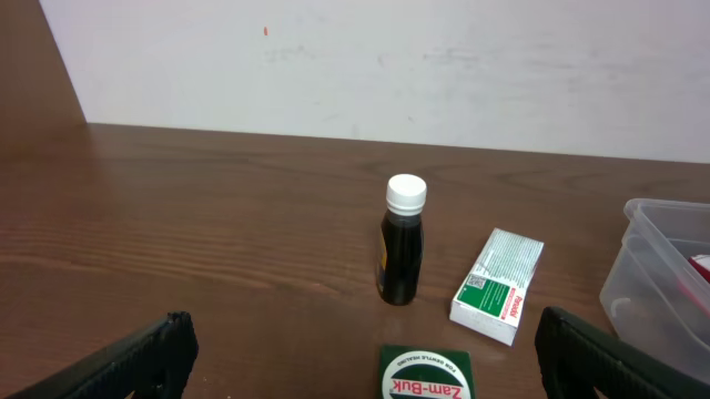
Input: What is the separation between the fingertips and the white cap @ (405, 186)? A rough figure will do. Tell me briefly.
Output: About 180 millimetres.
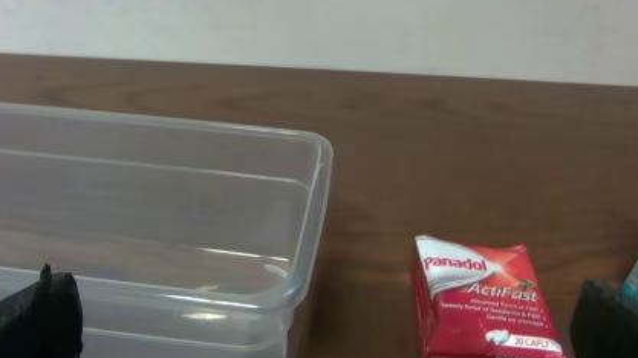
Input: What is the separation between the fingertips and the container @ (169, 207)? A rough figure will do. Tell me briefly.
Output: About 255 millimetres.
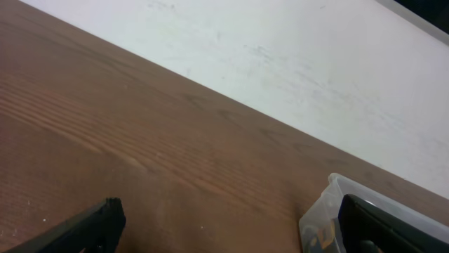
Input: What is the separation between the fingertips and the container @ (318, 222)? A rough figure will do. Tell me briefly.
Output: About 264 millimetres.
